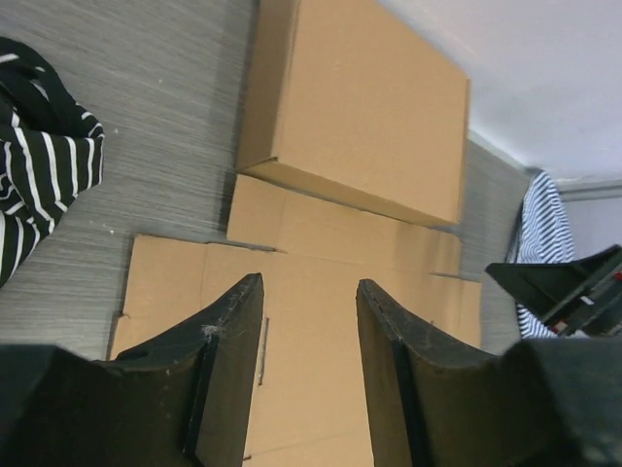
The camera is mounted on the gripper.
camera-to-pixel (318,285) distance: 384 millimetres
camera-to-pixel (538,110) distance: 529 millimetres
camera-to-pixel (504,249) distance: 634 millimetres
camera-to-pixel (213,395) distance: 79 millimetres
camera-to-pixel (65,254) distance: 251 millimetres
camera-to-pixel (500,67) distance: 446 millimetres
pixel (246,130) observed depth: 324 millimetres
